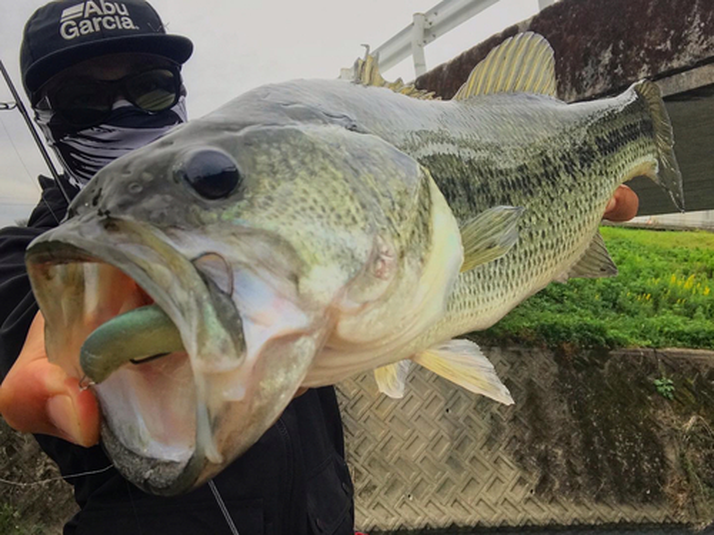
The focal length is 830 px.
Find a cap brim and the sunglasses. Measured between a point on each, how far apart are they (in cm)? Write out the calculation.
Cap brim: at (107, 47), depth ≈ 82.6 cm
Sunglasses: at (106, 93), depth ≈ 84.1 cm
Difference across the image ≈ 4.3 cm
Depth difference = 84.1 − 82.6 = 1.5 cm
Distance = √(difference across the image² + depth difference²) = √(4.3² + 1.5²) = 4.6 cm
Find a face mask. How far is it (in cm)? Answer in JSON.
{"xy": [106, 137], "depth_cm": 83.7}
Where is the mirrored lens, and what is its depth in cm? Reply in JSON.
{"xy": [82, 103], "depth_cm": 84.0}
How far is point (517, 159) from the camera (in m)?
0.844
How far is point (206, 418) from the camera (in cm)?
50.3
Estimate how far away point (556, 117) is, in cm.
92.8
